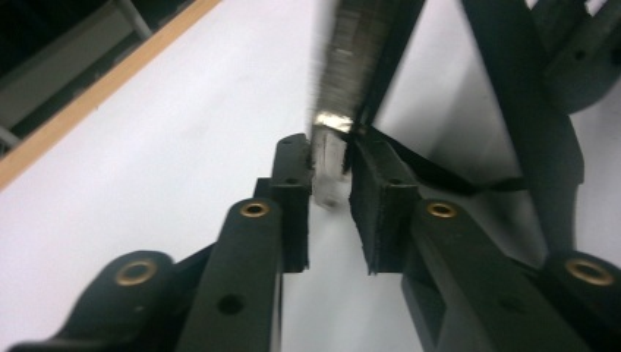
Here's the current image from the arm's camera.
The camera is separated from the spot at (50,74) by 130.7 cm.
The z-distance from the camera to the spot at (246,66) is 28.5 cm.
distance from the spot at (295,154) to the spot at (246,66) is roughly 21.4 cm
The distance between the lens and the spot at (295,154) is 9.9 cm.
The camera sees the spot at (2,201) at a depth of 25.1 cm.
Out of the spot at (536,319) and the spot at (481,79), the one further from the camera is the spot at (481,79).
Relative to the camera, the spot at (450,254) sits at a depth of 6.2 cm.
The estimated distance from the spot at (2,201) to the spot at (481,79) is 36.8 cm.
